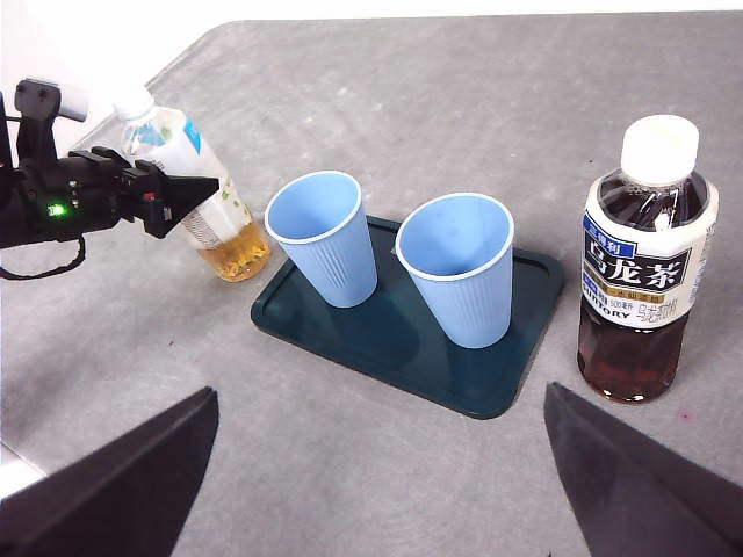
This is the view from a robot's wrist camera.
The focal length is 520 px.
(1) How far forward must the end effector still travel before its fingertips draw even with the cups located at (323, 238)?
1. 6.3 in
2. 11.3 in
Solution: 2.
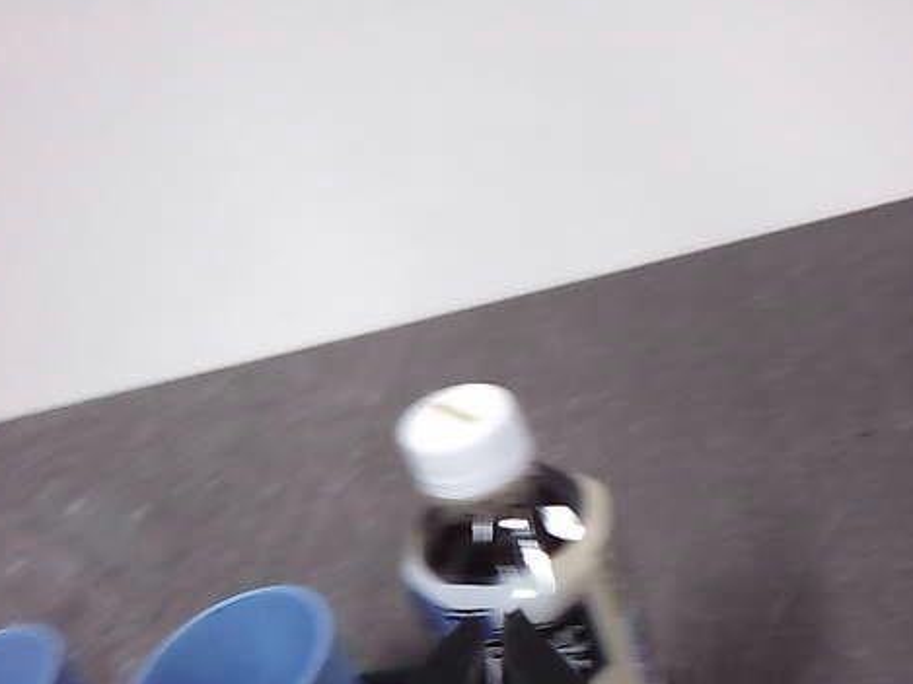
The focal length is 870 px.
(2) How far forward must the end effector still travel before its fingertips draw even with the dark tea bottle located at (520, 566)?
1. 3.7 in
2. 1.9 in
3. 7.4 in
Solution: 1.
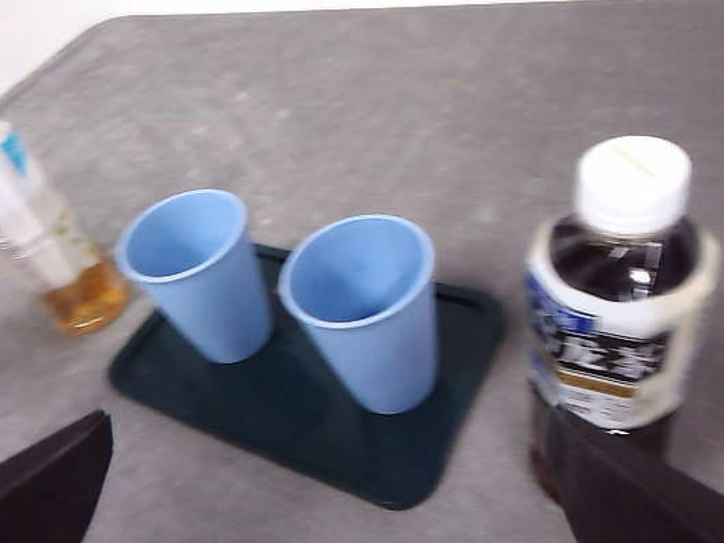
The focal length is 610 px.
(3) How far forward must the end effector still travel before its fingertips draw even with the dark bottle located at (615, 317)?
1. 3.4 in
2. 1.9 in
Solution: 1.
